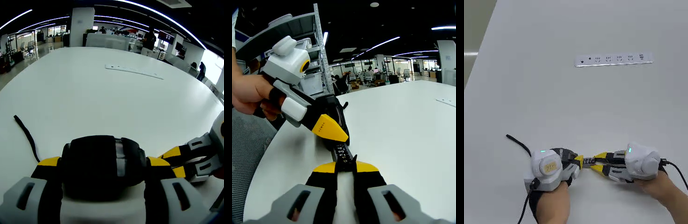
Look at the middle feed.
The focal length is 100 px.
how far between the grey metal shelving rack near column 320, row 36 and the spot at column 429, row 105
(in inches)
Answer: Roughly 43.7 inches.
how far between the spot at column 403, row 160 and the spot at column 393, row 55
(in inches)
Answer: Roughly 264.5 inches.
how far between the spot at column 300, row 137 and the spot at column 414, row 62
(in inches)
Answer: Roughly 286.1 inches.
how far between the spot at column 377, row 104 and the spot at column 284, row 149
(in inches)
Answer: Roughly 12.1 inches.
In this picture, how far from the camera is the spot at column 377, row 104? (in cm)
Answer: Its depth is about 32.2 centimetres.
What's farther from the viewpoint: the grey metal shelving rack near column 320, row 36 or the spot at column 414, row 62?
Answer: That would be the spot at column 414, row 62.
